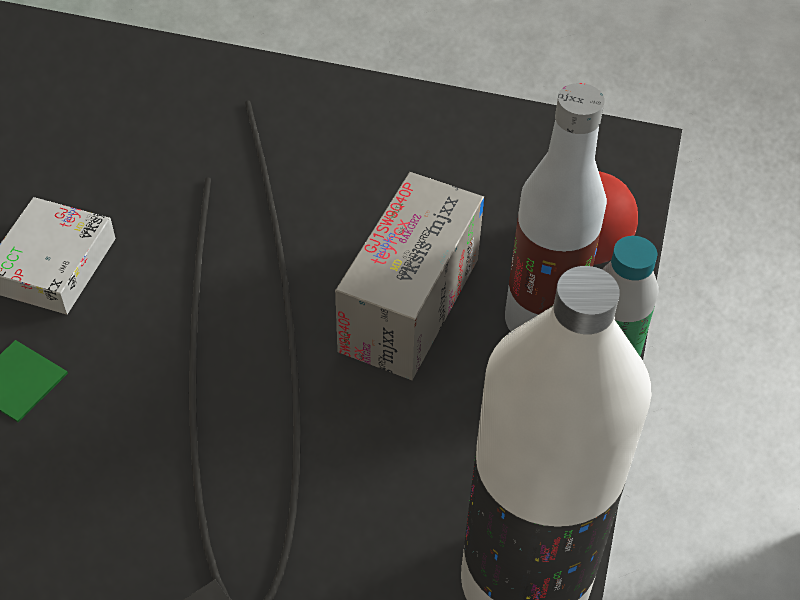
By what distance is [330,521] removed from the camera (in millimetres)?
860

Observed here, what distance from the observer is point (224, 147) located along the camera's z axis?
1.086 m

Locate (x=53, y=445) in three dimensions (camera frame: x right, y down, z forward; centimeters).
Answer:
(-25.2, 10.6, 89.4)

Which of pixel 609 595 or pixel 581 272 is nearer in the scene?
pixel 581 272

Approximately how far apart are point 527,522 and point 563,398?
107 millimetres

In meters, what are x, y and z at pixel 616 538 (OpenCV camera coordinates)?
(0.275, 0.303, 1.563)

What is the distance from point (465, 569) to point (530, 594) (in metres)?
0.062

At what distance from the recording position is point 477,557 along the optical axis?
765 millimetres

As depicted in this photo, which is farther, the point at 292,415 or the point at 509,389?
the point at 292,415

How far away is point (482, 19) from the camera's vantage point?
86.46 inches

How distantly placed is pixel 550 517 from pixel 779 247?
1306mm

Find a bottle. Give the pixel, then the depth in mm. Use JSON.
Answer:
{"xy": [558, 207], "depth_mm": 840}

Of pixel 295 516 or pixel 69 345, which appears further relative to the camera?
pixel 69 345

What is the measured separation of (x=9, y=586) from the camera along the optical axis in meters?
0.825

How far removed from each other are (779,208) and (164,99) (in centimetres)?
113.7

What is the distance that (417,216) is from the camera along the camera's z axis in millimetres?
935

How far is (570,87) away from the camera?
31.50 inches

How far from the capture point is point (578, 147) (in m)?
0.807
